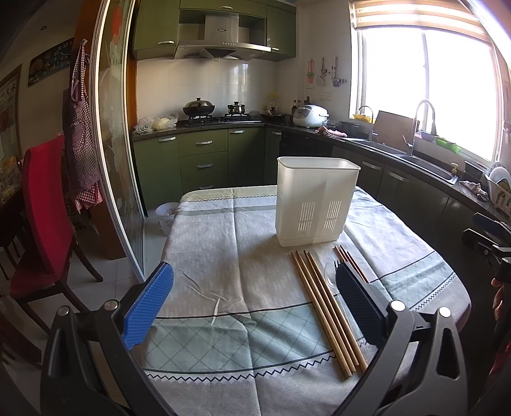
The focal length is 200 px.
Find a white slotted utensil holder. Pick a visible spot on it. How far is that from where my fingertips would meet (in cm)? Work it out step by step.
Where the fingertips would meet: pixel (253, 261), depth: about 13.1 cm
White slotted utensil holder: pixel (315, 202), depth: about 32.1 cm
Ahead = object depth - fingertip depth = 32.1 - 13.1 = 19.0 cm
Right of the fingertips: about 10.3 cm
Down from the fingertips: about -4.8 cm
Distance = sqrt(ahead^2 + right^2 + down^2) = sqrt(19.0^2 + 10.3^2 + (-4.8)^2) = 22.1 cm
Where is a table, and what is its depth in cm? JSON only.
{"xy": [224, 243], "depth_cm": 37.3}
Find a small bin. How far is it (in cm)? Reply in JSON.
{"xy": [165, 214], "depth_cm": 153.5}
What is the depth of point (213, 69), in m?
1.79
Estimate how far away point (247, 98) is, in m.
2.14
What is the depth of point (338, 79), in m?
1.47
